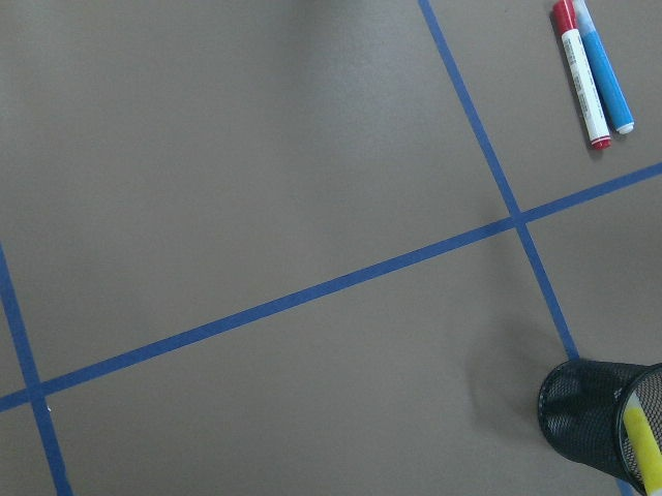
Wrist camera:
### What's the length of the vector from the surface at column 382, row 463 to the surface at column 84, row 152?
Taking depth into account, the surface at column 382, row 463 and the surface at column 84, row 152 are 33.7 centimeters apart.

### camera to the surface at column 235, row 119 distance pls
The distance from the camera to the surface at column 235, row 119 is 39.9 centimeters.

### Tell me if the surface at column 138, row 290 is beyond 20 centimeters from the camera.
yes

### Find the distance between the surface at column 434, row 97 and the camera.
In camera coordinates, the surface at column 434, row 97 has a depth of 42.5 centimeters.

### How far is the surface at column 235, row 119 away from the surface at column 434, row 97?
Taking depth into account, the surface at column 235, row 119 and the surface at column 434, row 97 are 17.5 centimeters apart.

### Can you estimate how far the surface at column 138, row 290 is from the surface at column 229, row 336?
The distance of the surface at column 229, row 336 from the surface at column 138, row 290 is about 7.8 centimeters.

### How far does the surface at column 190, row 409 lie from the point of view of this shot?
The estimated depth of the surface at column 190, row 409 from the camera is 35.9 centimeters.

